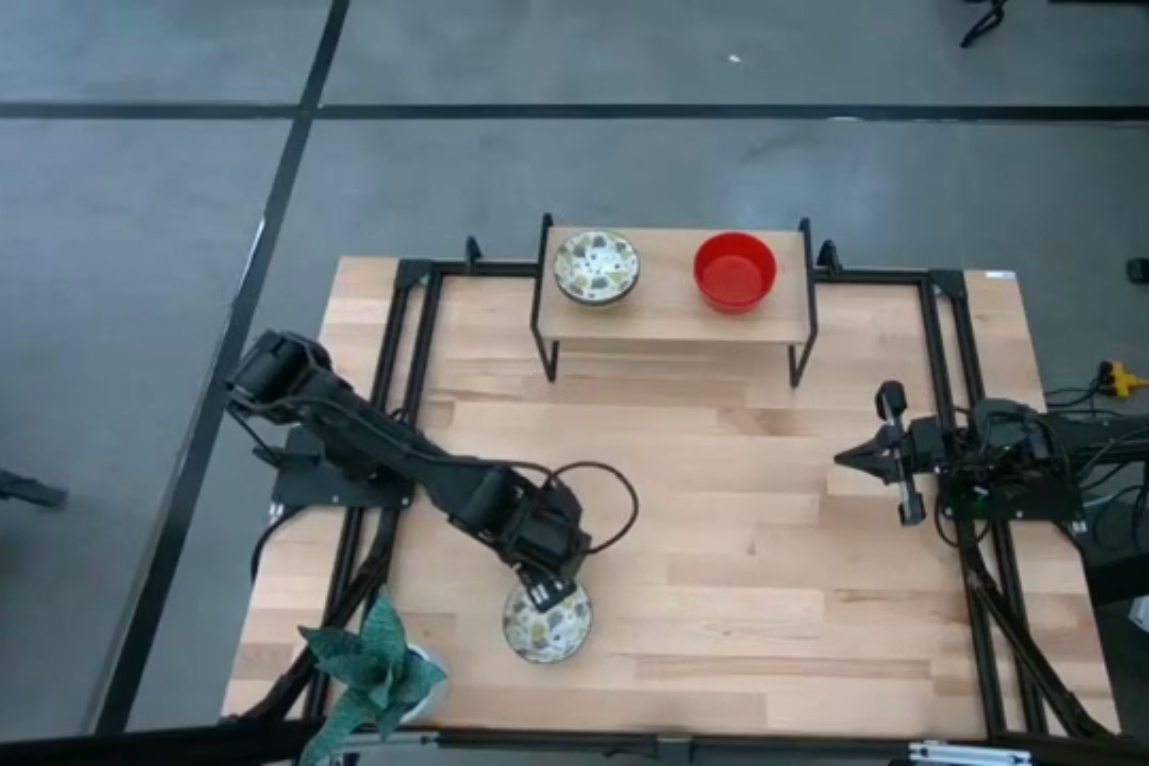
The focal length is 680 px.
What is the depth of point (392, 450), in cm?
67.6
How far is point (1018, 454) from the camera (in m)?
0.83
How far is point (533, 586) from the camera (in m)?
0.82
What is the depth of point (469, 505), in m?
0.69
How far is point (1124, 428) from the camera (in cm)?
85.8
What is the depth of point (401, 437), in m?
0.68
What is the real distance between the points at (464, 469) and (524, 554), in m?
0.12
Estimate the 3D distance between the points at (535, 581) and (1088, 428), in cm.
72.4
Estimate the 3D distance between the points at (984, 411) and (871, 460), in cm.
15.1
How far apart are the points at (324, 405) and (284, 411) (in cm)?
4.5
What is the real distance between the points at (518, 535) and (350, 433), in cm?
20.2
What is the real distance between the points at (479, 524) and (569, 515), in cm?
16.7
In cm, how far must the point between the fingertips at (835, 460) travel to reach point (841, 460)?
1.0
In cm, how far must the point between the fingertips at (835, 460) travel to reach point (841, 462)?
1.0
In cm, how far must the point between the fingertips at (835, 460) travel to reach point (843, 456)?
1.3
